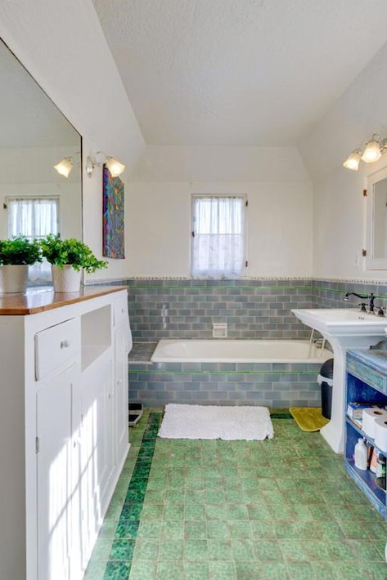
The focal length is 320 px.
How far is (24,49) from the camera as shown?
4.68ft

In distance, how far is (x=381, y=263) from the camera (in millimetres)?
2641

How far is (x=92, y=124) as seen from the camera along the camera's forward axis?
2383 millimetres

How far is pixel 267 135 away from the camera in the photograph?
3.35 metres

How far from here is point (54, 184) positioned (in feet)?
6.09

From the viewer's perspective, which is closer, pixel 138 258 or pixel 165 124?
pixel 165 124

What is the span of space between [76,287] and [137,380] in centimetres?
162

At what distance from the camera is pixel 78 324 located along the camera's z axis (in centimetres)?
138

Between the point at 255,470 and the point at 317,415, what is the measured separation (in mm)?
1015

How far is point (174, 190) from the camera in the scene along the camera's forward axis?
4.00 metres

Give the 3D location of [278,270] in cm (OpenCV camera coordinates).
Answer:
(108, -26, 409)

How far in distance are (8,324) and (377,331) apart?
220 cm

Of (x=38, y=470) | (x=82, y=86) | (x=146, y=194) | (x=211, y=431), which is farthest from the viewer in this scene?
(x=146, y=194)

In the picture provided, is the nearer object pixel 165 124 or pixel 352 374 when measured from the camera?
pixel 352 374

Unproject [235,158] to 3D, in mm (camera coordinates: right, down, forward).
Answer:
(495, -1578, 3727)

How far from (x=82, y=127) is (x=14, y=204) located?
1133mm

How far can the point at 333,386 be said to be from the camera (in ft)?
8.43

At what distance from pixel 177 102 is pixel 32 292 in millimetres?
2045

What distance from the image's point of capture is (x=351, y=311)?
276 cm

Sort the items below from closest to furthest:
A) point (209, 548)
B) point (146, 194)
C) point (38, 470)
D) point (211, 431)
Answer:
point (38, 470)
point (209, 548)
point (211, 431)
point (146, 194)

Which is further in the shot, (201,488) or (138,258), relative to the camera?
(138,258)

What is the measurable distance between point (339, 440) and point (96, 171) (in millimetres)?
2890

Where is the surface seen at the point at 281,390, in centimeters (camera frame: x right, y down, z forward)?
(83, 93, 307)
